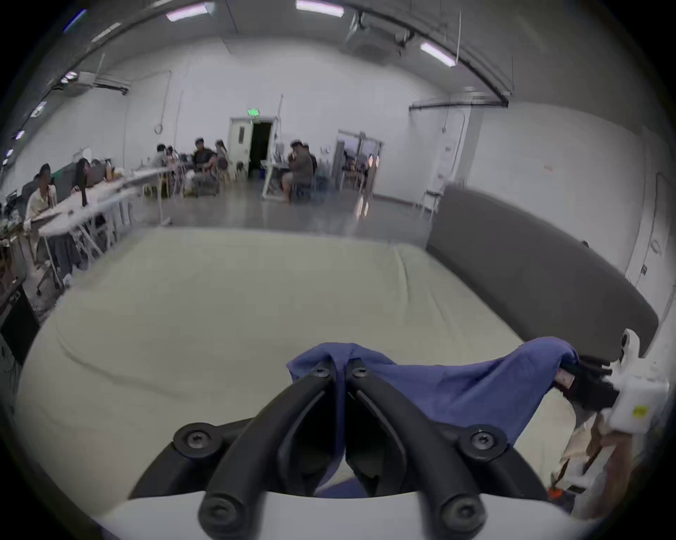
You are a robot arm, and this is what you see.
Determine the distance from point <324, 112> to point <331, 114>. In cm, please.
Approximately 25 cm
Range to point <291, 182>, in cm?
Approximately 357 cm
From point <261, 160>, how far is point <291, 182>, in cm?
Approximately 313 cm
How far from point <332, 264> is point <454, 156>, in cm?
Approximately 783 cm
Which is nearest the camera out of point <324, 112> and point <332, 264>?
Point <332, 264>
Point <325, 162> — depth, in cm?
Approximately 605 cm
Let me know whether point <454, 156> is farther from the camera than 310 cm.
Yes
